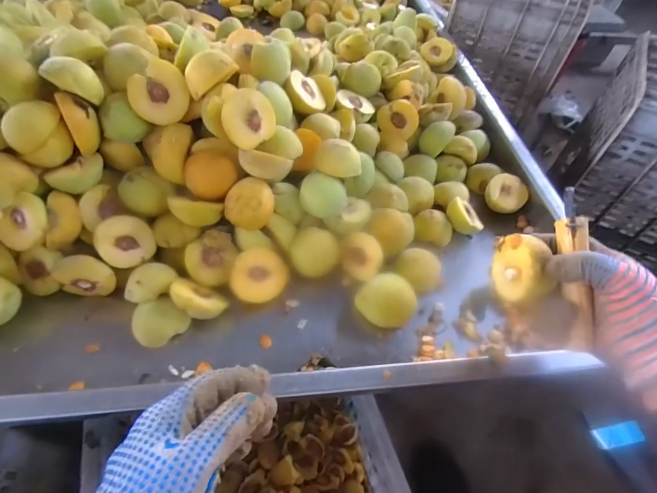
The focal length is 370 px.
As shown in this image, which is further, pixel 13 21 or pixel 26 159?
pixel 13 21

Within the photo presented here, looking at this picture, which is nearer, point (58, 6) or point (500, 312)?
point (500, 312)

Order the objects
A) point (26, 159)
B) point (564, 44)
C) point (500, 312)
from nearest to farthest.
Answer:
point (26, 159)
point (500, 312)
point (564, 44)

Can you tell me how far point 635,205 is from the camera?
26.48 inches

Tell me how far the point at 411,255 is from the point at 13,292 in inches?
17.35

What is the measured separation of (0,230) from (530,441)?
88.2cm

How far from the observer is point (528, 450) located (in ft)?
2.284

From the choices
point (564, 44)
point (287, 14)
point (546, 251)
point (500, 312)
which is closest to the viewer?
point (546, 251)

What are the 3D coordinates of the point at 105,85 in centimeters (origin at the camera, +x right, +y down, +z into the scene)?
(-25.7, -18.5, 42.5)

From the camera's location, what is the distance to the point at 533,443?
0.695 meters

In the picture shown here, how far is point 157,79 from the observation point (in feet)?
1.327

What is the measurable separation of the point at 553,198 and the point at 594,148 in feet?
0.790

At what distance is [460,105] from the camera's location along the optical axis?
624 millimetres

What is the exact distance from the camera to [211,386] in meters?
0.259

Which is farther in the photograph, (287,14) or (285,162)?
(287,14)

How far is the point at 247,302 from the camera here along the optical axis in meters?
0.435

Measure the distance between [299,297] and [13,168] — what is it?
0.329 metres

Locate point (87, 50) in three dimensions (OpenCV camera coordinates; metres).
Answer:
(-0.267, -0.217, 0.409)

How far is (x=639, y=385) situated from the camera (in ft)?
0.904

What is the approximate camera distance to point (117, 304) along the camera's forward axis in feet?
1.424

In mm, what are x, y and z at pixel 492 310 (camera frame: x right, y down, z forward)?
(202, 79, 453)

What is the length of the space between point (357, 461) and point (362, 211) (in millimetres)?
370

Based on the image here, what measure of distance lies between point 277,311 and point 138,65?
1.036ft
